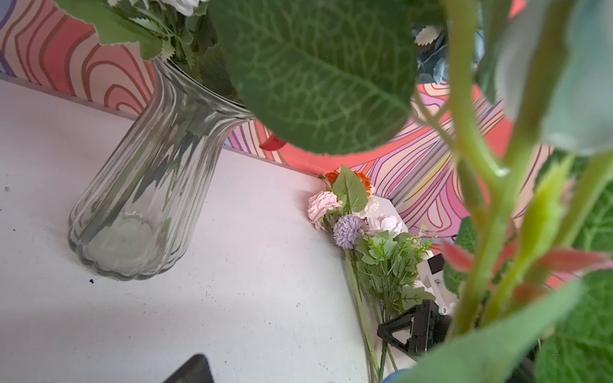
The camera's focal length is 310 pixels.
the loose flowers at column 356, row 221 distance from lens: 53 cm
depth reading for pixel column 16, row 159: 36 cm
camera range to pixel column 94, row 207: 30 cm
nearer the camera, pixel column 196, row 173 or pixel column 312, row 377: pixel column 196, row 173
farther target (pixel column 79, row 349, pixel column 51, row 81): pixel column 51, row 81
